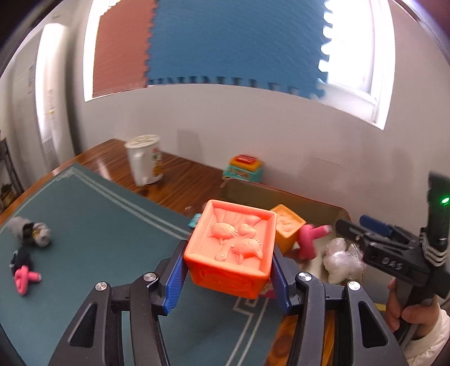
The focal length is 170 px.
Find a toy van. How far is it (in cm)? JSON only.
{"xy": [243, 169], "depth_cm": 37.5}
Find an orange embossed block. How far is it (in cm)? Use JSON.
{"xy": [233, 245], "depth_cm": 10.2}
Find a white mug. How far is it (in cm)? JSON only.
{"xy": [145, 160], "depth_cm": 34.6}
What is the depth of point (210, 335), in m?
0.16
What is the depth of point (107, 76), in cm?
52.0
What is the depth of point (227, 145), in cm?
41.7
